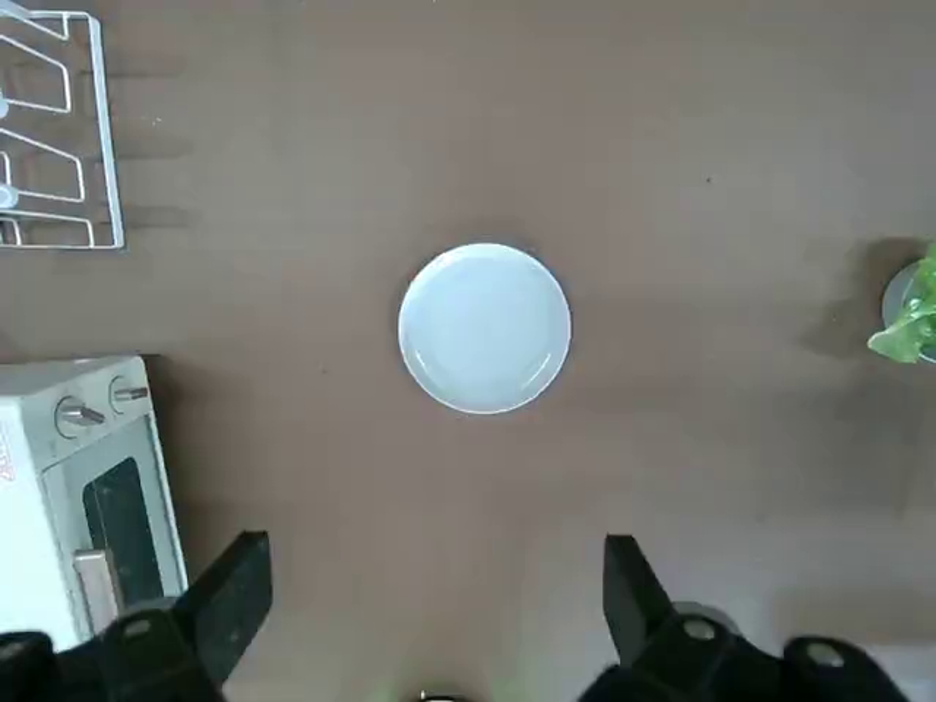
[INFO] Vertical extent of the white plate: 16 mm
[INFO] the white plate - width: 184 mm
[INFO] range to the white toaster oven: 500 mm
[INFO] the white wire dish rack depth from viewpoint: 593 mm
